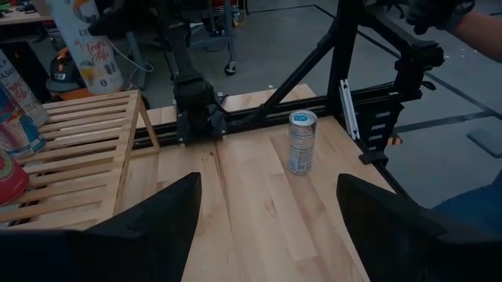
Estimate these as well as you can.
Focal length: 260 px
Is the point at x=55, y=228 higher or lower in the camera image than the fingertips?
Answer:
Lower.
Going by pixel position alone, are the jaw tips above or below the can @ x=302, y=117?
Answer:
Below.
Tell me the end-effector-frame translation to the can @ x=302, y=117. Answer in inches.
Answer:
3.3 in right; 2.5 in down; 14.7 in forward.
